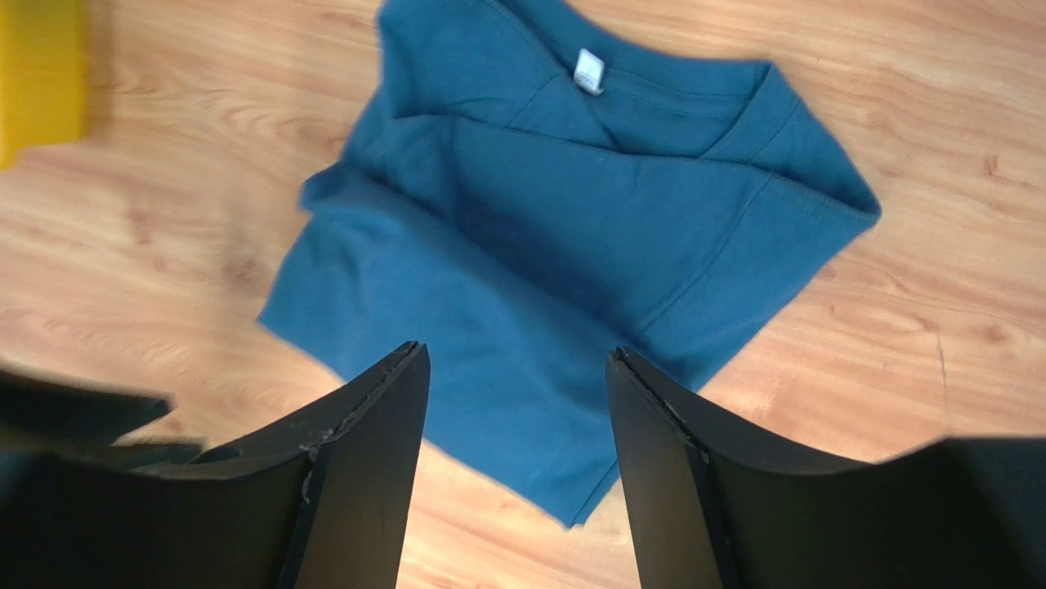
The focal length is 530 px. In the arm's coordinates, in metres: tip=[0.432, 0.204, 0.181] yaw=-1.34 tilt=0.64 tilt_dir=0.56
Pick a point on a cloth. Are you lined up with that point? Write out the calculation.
Cloth: at (553, 223)
Going straight down, the gripper lands at: (583, 249)
Offset right in the image: about -0.017 m
Offset up in the image: about 0.013 m
Image right, in the arm's axes = (cos(yaw), sin(yaw)) = (cos(-1.34), sin(-1.34)) = (0.229, -0.973)
Image up, in the arm's axes = (-sin(yaw), cos(yaw)) = (0.973, 0.229)
Move = offset right * image right + offset up * image up = -0.017 * (0.229, -0.973) + 0.013 * (0.973, 0.229) = (0.009, 0.020) m
New position = tip + move = (0.432, 0.204) + (0.009, 0.020) = (0.441, 0.224) m
Length of the move = sqrt(0.009^2 + 0.020^2) = 0.022 m
Lined up (within 0.02 m)? 0.022 >= 0.02, so no
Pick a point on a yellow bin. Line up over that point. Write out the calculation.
Yellow bin: at (27, 87)
Going straight down, the gripper lands at: (583, 249)
Offset right in the image: about -0.326 m
Offset up in the image: about 0.093 m
Image right, in the arm's axes = (cos(yaw), sin(yaw)) = (cos(-1.34), sin(-1.34)) = (0.229, -0.973)
Image up, in the arm's axes = (-sin(yaw), cos(yaw)) = (0.973, 0.229)
Move = offset right * image right + offset up * image up = -0.326 * (0.229, -0.973) + 0.093 * (0.973, 0.229) = (0.016, 0.338) m
New position = tip + move = (0.432, 0.204) + (0.016, 0.338) = (0.448, 0.542) m
Length of the move = sqrt(0.016^2 + 0.338^2) = 0.338 m
Lined up already (within 0.02 m)? 0.338 >= 0.02, so no
